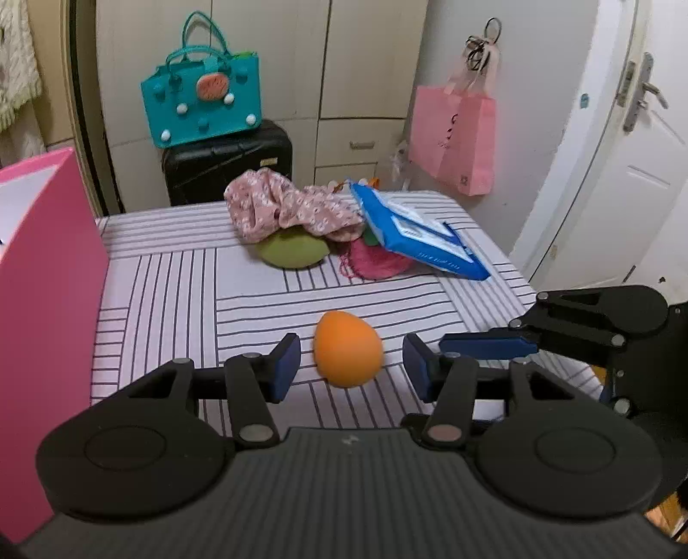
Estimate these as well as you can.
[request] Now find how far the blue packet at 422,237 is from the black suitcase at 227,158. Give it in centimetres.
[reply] The Euclidean distance from the black suitcase at 227,158 to the blue packet at 422,237 measures 67.0 cm.
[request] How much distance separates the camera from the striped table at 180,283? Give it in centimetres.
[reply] The z-distance from the camera to the striped table at 180,283 is 22.9 cm.
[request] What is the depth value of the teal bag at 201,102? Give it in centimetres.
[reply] The camera sees the teal bag at 201,102 at a depth of 66.2 cm.
